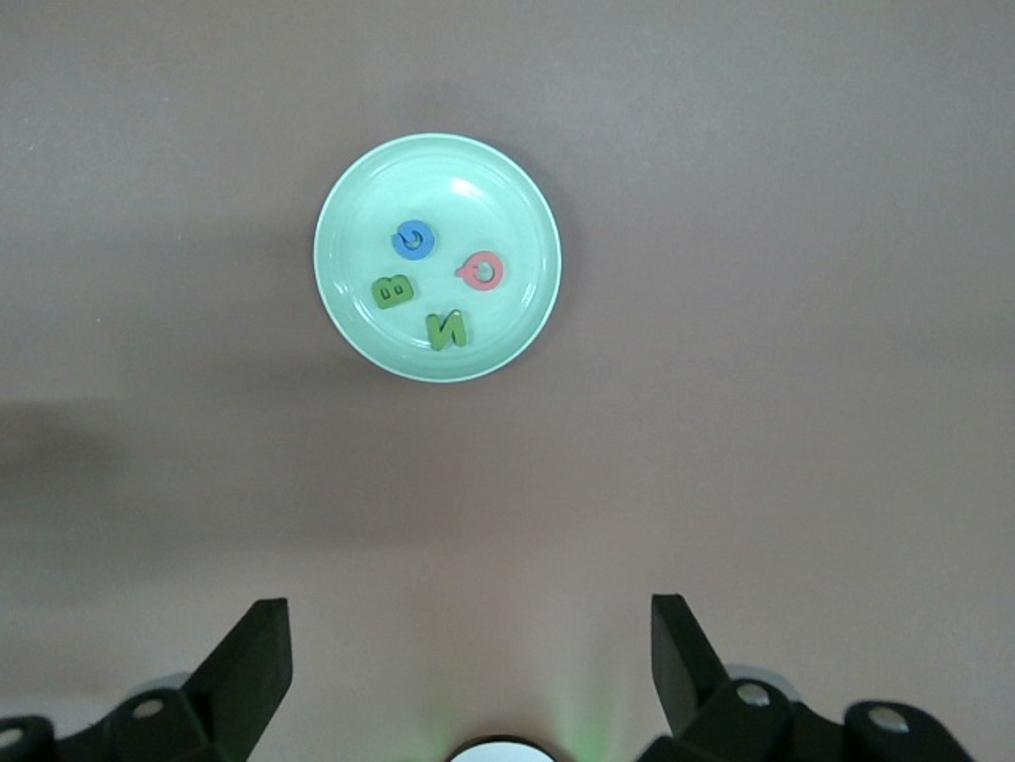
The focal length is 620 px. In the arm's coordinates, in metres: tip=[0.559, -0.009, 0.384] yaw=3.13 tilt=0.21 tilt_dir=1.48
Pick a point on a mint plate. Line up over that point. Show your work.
Mint plate: pixel (357, 324)
Where the gripper would land: (501, 313)
Offset right in the image ≈ -0.121 m
Offset up in the image ≈ -0.006 m
Image right, in the arm's axes = (cos(yaw), sin(yaw)) = (cos(3.13), sin(3.13)) = (-1.000, 0.012)
Image up, in the arm's axes = (-sin(yaw), cos(yaw)) = (-0.012, -1.000)
Move = offset right × image right + offset up × image up = -0.121 × (-1.000, 0.012) + (-0.006) × (-0.012, -1.000) = (0.121, 0.005) m
Target = tip + move = (0.559, -0.009) + (0.121, 0.005) = (0.680, -0.004) m
Distance to move = √(0.121² + 0.005²) = 0.121 m
Lined up before moving (within 0.02 m)? 0.121 ≥ 0.02, so no
